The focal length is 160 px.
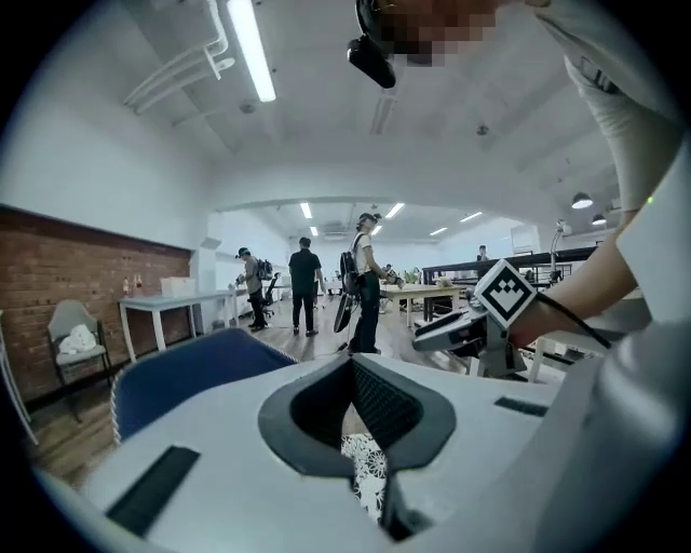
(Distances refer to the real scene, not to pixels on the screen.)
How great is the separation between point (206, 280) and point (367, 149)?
137.57 inches

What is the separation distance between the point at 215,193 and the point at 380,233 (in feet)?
13.86

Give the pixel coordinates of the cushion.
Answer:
[365,464]

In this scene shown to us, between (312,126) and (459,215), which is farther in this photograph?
(459,215)

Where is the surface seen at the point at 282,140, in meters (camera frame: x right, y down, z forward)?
(-1.071, -2.310, 2.241)

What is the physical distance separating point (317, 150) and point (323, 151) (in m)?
0.09

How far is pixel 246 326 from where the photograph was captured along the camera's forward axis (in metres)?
2.86

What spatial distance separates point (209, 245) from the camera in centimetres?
231.0

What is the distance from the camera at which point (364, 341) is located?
1.64m

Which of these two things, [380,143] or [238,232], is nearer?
[380,143]

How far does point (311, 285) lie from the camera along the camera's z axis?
267.9cm

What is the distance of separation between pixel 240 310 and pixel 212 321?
1322 mm

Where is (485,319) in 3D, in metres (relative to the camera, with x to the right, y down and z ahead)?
(0.221, 0.070, 0.204)

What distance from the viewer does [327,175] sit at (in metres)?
2.32

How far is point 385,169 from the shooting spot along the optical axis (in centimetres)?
237.6

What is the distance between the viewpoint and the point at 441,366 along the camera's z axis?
1375mm

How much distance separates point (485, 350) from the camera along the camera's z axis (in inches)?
8.01

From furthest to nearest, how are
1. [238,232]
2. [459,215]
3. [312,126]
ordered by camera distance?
[459,215] → [238,232] → [312,126]
